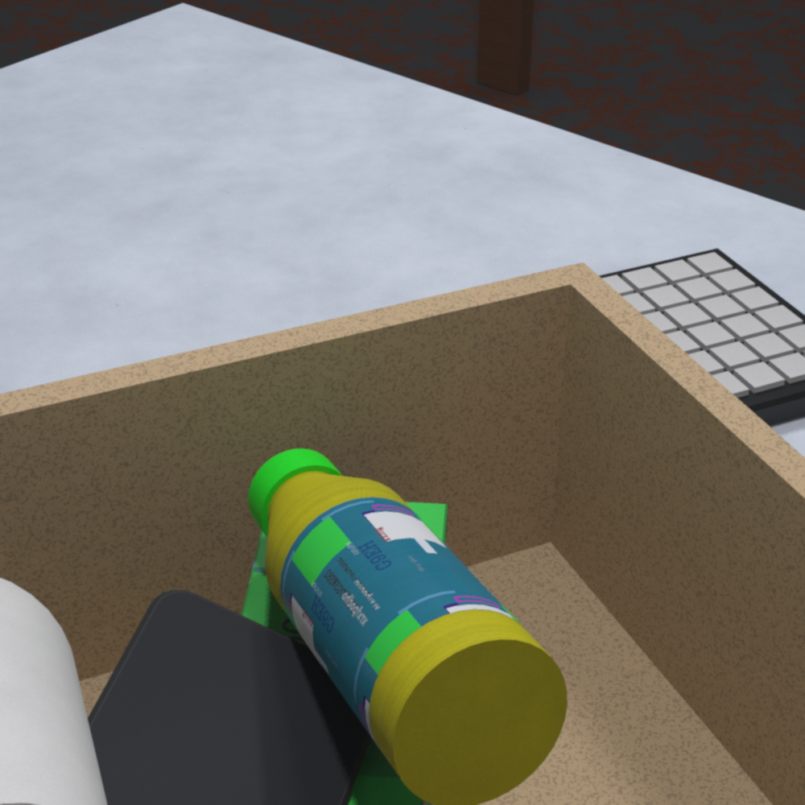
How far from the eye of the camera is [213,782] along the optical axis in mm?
409

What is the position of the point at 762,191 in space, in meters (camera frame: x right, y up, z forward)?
(0.681, 0.398, 3.009)

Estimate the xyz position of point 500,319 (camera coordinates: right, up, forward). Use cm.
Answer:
(3.4, 2.9, 55.8)

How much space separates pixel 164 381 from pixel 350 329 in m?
0.066

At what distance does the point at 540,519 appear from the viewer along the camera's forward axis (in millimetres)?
620

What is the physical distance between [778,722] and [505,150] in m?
0.502

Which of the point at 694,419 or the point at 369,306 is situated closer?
the point at 694,419

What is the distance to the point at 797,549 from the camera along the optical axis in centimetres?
47.1

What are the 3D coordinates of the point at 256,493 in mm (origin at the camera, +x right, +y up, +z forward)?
(-45, -28, 488)

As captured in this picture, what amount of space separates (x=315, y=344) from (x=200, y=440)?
50 millimetres

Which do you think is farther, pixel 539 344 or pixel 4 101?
pixel 4 101

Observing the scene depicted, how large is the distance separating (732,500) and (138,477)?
0.634 ft

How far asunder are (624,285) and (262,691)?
0.392 meters

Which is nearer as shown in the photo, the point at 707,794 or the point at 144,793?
the point at 144,793

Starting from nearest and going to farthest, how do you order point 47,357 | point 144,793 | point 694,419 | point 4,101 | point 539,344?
1. point 144,793
2. point 694,419
3. point 539,344
4. point 47,357
5. point 4,101

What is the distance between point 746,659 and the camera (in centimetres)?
51.2

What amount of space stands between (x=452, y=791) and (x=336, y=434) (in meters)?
0.188

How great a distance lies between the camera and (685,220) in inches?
34.00

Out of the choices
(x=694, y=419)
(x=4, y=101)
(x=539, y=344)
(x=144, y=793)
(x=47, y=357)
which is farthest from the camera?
(x=4, y=101)

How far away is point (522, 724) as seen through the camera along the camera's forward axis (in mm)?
390

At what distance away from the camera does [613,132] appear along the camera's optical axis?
322.6 cm

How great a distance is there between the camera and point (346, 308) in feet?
2.569

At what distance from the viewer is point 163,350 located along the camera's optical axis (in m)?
0.750
